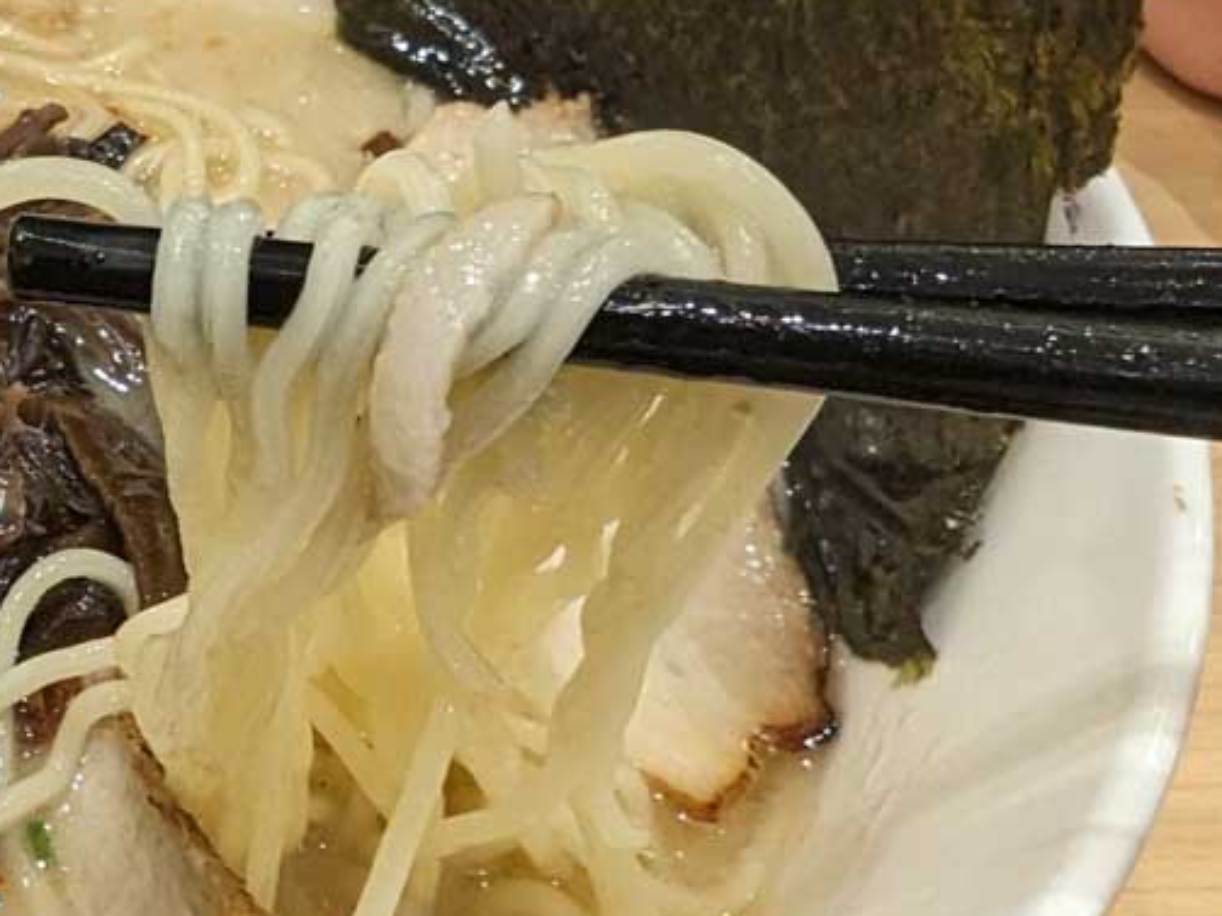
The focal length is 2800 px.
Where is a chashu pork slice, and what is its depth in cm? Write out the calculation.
Location: (734, 674)
Endpoints: (683, 805), (771, 504)
Apparent span = sqrt((771 - 683)^2 + (805 - 504)^2) = 314 px
Physical span: about 3.3 cm
Depth = focal length * physical span / apparent span = 2800 * 3.3 / 314 = 29.4 cm
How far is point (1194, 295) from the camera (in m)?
0.23
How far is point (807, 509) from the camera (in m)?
0.30
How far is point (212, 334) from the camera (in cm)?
22.8
